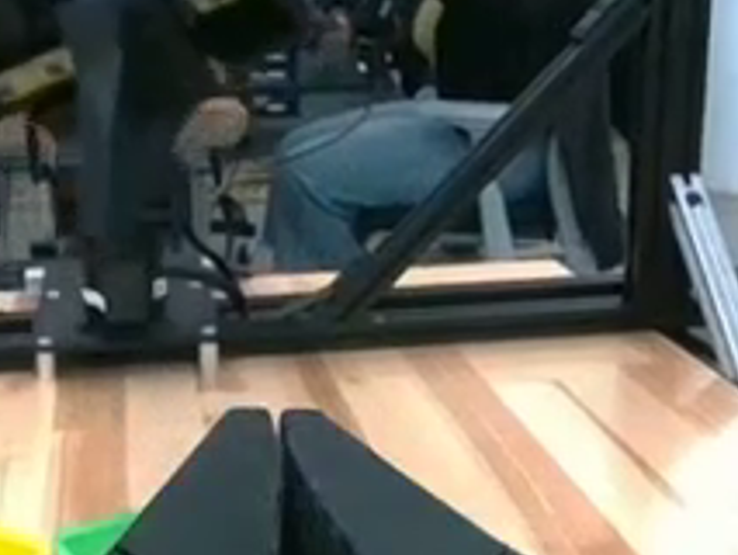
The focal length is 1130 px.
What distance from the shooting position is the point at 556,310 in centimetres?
79.9

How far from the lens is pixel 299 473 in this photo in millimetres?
90

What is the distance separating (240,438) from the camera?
0.098 m

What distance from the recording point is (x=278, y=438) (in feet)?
0.321

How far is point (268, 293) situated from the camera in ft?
2.761

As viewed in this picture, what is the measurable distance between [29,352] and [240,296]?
15.0 centimetres

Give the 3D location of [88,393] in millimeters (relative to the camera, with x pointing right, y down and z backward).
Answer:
(-175, 72, -680)

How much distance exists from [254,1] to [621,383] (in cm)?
42.9

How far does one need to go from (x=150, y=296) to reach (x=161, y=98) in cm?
39.0

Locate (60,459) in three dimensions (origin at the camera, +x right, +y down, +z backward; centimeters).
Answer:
(-16.6, 9.8, -58.8)

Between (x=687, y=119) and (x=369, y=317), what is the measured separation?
0.797 ft

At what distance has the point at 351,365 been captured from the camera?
0.735 meters

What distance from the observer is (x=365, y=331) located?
76.5 centimetres

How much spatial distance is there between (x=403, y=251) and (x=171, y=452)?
227 millimetres

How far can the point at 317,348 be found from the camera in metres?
0.760

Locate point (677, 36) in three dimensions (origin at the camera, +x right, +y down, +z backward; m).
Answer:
(0.192, -0.154, -0.754)

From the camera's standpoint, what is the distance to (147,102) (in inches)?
13.76
